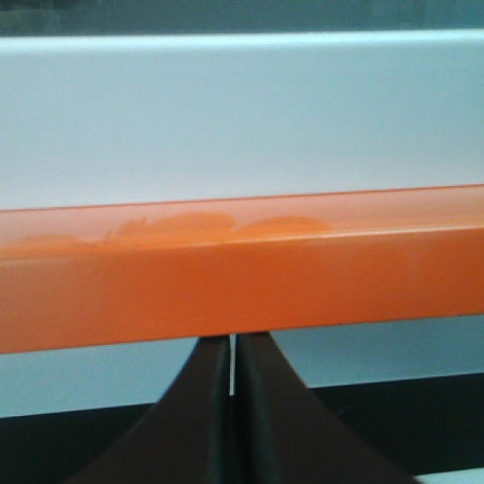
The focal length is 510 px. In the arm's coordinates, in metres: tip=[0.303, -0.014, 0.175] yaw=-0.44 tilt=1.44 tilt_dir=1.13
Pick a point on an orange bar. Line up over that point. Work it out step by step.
Orange bar: at (6, 281)
Going straight down, the gripper lands at: (233, 356)
Error right in the image ≈ -0.044 m
Error up in the image ≈ -0.007 m (measured parallel to the ground, though from here the point appears above the landing spot)
Image right, in the arm's axes = (cos(yaw), sin(yaw)) = (cos(-0.44), sin(-0.44)) = (0.905, -0.426)
Image up, in the arm's axes = (-sin(yaw), cos(yaw)) = (0.426, 0.905)
Move = error right * image right + error up * image up = -0.044 * (0.905, -0.426) + (-0.007) * (0.426, 0.905) = (-0.043, 0.012) m
Goal = tip + move = (0.303, -0.014) + (-0.043, 0.012) = (0.260, -0.002) m
Distance to move = sqrt((-0.043)^2 + 0.012^2) = 0.045 m
Lined up before moving (within 0.02 m)? 0.045 >= 0.02, so no
